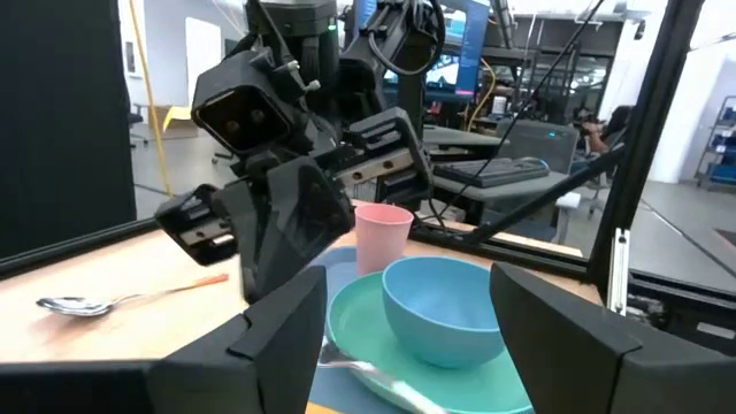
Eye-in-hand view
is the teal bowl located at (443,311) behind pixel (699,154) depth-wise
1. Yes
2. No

2

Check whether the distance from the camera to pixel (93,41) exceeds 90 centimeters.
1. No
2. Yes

2

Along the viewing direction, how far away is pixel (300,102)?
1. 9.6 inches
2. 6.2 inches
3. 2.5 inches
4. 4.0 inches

1

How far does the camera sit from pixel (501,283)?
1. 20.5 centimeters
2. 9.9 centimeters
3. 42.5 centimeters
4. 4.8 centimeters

2

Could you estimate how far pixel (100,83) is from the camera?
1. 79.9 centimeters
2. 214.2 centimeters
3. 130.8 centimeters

2

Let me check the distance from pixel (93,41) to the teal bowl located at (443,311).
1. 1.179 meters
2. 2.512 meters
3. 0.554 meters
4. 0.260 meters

2

